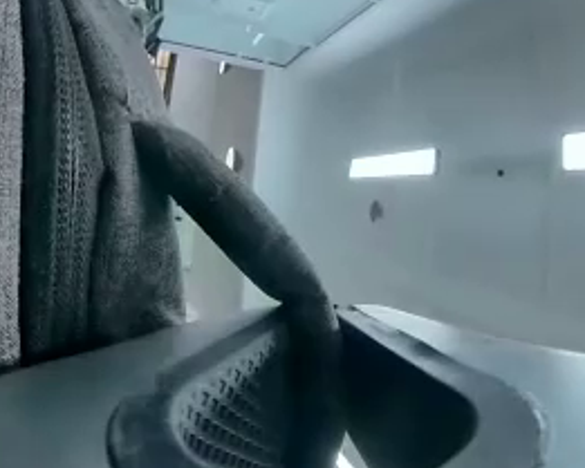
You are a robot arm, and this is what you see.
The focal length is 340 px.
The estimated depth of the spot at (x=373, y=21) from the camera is 243.0 centimetres.
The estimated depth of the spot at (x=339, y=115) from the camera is 403.6 centimetres.
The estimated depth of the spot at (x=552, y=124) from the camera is 206.9 centimetres.
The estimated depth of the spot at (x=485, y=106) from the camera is 253.8 centimetres.
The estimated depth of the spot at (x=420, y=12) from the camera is 217.1 centimetres.
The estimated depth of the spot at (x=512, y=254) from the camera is 261.7 centimetres.
